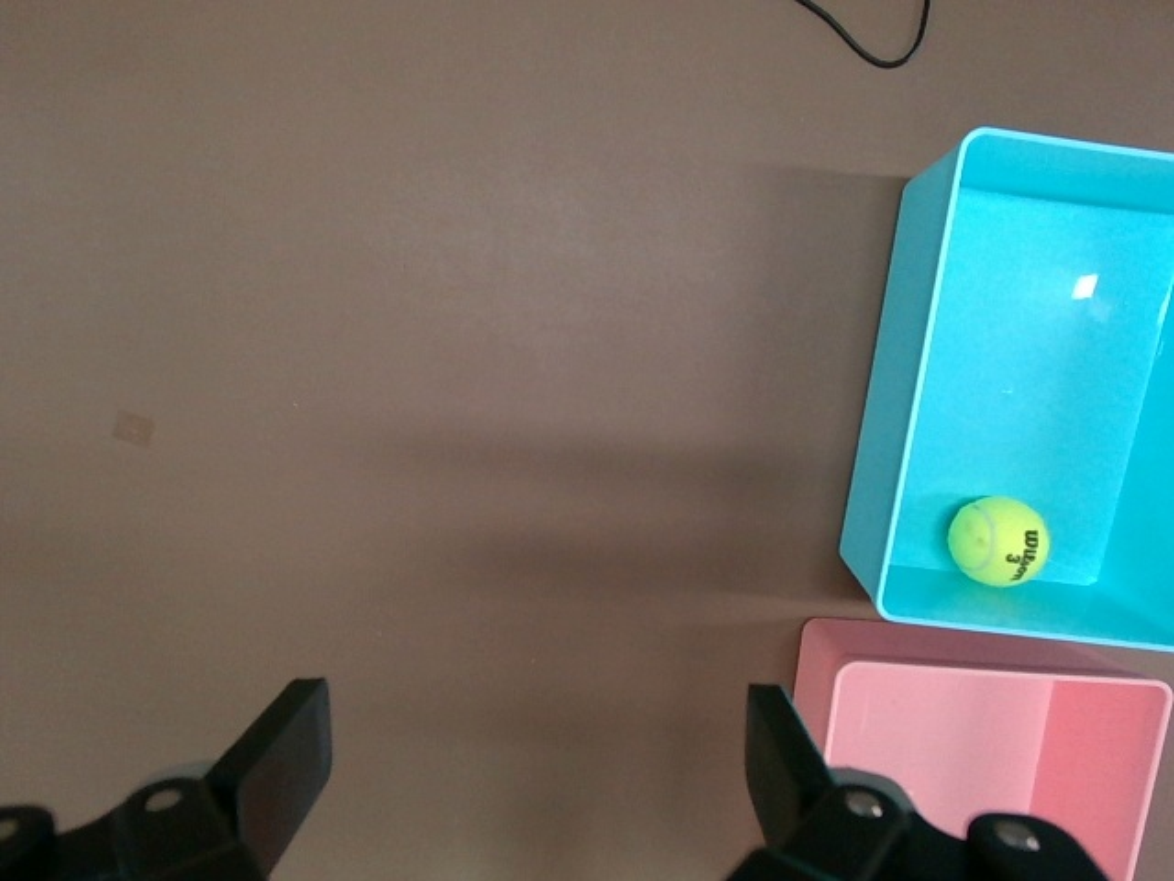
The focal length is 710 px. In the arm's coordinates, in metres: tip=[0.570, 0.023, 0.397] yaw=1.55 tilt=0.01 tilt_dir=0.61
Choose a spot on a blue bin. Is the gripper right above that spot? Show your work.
Blue bin: at (877, 483)
Going straight down, the gripper lands at: (569, 455)
Gap right in the image ~ 0.221 m
Gap up in the image ~ -0.015 m
Image right, in the arm's axes = (cos(yaw), sin(yaw)) = (cos(1.55), sin(1.55)) = (0.021, 1.000)
Image up, in the arm's axes = (-sin(yaw), cos(yaw)) = (-1.000, 0.021)
Move = gap right * image right + gap up * image up = 0.221 * (0.021, 1.000) + (-0.015) * (-1.000, 0.021) = (0.020, 0.221) m
Goal = tip + move = (0.570, 0.023) + (0.020, 0.221) = (0.590, 0.244) m
Distance to move = sqrt(0.020**2 + 0.221**2) = 0.222 m
Lined up (within 0.02 m)? 0.222 >= 0.02, so no
